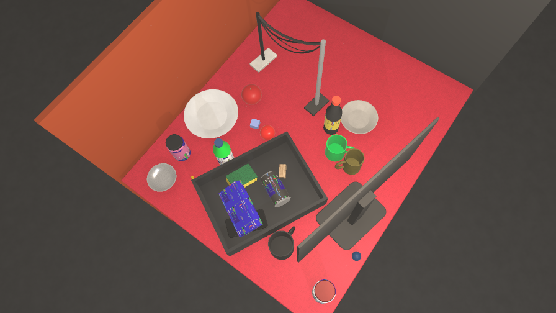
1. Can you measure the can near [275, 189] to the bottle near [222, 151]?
0.23 meters
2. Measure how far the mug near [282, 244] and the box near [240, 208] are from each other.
0.21 meters
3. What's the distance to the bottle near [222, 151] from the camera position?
1.42 meters
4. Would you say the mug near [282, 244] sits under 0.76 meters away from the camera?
nope
